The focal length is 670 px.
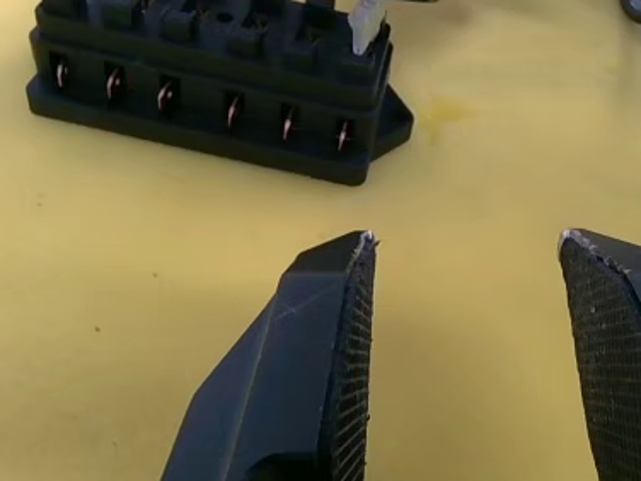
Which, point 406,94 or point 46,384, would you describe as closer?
point 46,384

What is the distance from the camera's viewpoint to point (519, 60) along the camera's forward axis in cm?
24.8

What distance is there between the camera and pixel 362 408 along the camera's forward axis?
79mm

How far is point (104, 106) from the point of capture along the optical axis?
19.4 centimetres

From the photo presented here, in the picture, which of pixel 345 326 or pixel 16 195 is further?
pixel 16 195

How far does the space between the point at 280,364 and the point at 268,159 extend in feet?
0.437

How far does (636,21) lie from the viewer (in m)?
0.283

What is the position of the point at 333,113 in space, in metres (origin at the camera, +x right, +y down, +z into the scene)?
(0.004, -0.036, 0.189)

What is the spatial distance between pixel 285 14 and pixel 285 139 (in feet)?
0.122

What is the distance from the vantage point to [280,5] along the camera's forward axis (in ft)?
0.635

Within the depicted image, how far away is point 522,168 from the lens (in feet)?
0.687

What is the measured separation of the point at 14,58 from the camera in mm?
215

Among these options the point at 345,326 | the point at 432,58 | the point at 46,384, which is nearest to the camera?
the point at 345,326

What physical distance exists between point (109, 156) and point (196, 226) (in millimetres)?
35

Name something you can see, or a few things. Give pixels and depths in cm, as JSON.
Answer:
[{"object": "grey fuse", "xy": [363, 24], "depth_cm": 18.3}]

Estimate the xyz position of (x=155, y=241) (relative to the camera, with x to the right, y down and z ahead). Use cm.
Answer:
(-4.1, 0.0, 17.4)

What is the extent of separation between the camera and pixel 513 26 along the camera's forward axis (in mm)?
266

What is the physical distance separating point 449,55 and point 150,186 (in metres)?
0.121
